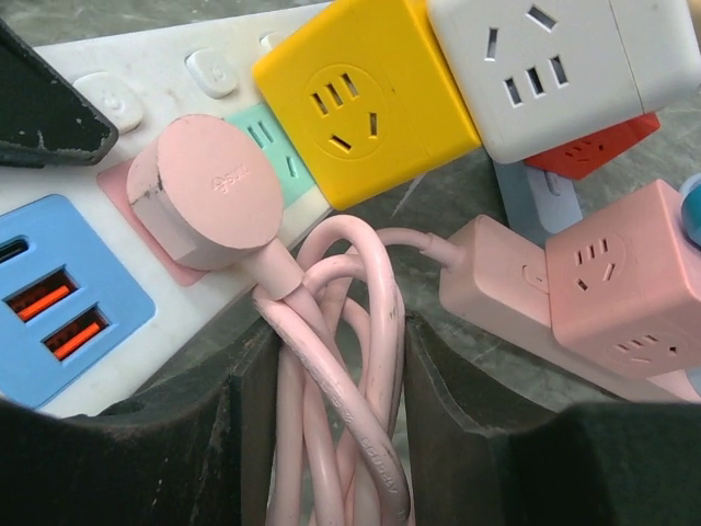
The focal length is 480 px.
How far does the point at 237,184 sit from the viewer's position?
0.113 m

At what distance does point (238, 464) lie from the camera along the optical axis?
0.085 metres

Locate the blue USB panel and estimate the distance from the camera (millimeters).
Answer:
(22, 296), 94 millimeters

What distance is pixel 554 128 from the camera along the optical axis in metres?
0.129

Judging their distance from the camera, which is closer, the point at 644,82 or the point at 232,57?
the point at 644,82

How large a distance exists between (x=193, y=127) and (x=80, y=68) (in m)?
0.032

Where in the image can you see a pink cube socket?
[646,296]

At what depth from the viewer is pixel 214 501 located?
7.2cm

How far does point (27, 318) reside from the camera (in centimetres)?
9.3

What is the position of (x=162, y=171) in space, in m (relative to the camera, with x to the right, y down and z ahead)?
(-0.039, -0.019, 0.100)

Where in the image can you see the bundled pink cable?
(374, 285)

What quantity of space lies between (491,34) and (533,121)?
2.6cm

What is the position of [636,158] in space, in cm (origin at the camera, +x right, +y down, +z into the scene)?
(23.7, -8.7, 38.4)

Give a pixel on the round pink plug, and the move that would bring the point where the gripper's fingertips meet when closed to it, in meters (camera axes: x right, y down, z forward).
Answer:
(206, 192), offset (-0.030, -0.034, -0.043)

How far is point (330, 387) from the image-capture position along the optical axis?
0.116m

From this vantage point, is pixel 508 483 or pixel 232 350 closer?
pixel 508 483

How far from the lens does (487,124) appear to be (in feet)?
0.437

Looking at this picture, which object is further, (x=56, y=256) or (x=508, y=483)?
(x=56, y=256)

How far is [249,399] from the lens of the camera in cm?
9.2

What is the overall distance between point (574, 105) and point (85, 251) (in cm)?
12.4
